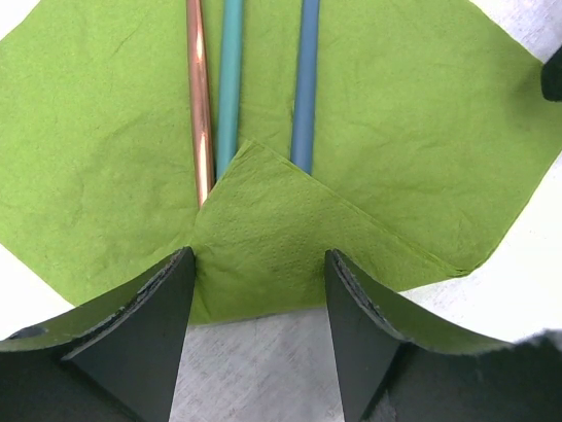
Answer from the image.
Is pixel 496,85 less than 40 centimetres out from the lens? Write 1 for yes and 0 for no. 1
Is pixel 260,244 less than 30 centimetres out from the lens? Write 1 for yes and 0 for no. 1
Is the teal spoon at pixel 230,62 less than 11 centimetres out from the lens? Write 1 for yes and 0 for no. 0
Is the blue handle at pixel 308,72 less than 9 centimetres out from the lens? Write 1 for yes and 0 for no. 0
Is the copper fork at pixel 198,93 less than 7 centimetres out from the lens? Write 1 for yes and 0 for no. 0
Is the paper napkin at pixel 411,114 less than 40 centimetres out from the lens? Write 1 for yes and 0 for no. 1
